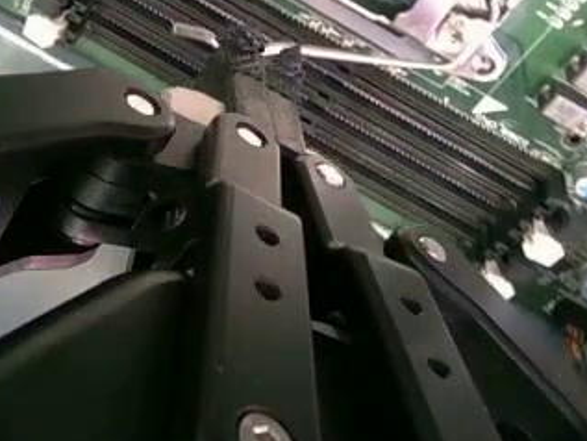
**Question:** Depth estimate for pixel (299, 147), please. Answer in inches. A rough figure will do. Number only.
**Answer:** 5

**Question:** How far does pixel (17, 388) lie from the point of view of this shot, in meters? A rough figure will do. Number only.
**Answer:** 0.06

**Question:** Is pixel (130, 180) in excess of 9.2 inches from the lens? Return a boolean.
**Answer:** false

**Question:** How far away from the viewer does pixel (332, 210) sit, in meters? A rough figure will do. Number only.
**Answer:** 0.12

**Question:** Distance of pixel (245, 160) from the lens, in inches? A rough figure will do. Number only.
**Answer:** 4

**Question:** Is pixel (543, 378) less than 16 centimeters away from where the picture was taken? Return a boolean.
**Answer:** true

